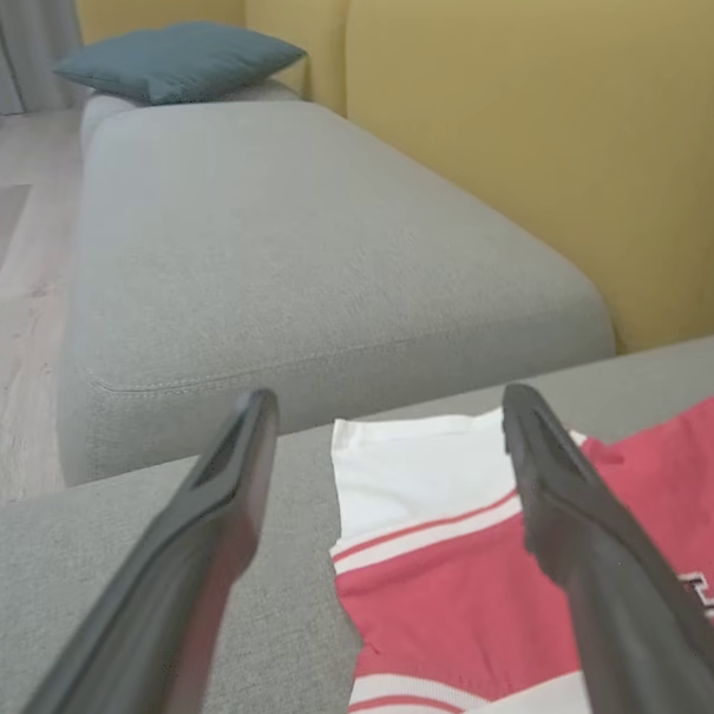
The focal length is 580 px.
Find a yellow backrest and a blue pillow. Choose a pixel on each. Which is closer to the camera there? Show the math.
Yellow backrest: at (636, 118), depth ≈ 59.7 cm
Blue pillow: at (182, 58), depth ≈ 137.5 cm
Compare the depths: 59.7 < 137.5
Answer: yellow backrest
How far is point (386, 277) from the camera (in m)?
0.577
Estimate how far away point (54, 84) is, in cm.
297.3
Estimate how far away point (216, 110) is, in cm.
123.4
